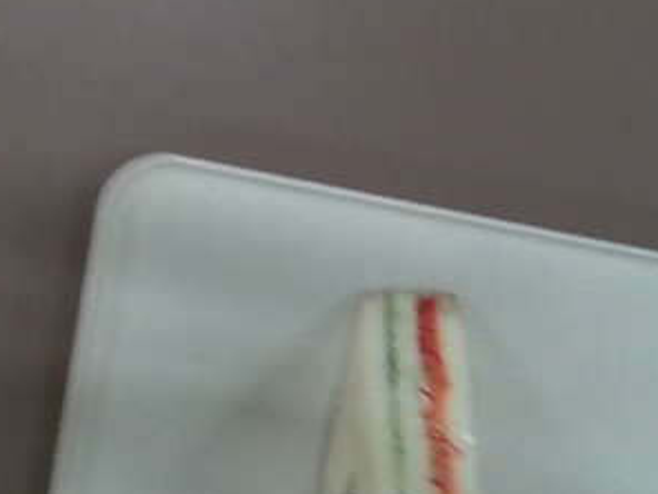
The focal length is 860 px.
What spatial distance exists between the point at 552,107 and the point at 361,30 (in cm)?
10.2

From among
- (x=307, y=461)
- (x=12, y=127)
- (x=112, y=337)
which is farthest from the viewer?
(x=307, y=461)

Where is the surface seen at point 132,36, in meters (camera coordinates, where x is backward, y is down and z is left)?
(-0.408, -0.100, 0.094)

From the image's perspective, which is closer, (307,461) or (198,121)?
(198,121)

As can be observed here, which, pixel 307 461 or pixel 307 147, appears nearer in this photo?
pixel 307 147

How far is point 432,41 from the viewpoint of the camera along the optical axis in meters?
0.43

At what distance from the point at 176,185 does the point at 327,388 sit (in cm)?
13.4

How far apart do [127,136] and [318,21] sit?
10.6 cm

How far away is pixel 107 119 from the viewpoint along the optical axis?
0.41 metres

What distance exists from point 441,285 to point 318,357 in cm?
7.2

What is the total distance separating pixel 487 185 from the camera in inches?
17.72

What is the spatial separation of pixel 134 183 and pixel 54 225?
1.84 inches

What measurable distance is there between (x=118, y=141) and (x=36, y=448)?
0.563 ft

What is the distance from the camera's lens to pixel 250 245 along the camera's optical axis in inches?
17.14

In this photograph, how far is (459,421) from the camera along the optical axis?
41.4cm

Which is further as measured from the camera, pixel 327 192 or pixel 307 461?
pixel 307 461

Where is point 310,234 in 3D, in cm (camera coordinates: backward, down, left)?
(-43.9, -0.6, 1.1)

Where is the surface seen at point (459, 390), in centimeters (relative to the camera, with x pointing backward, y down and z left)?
(-42.5, 6.9, -6.1)

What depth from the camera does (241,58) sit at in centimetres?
41.8

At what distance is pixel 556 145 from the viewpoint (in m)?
0.45

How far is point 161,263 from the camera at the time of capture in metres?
0.43

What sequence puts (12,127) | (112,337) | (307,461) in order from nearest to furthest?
(12,127) → (112,337) → (307,461)

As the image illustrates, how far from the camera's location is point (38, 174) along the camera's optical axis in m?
0.41
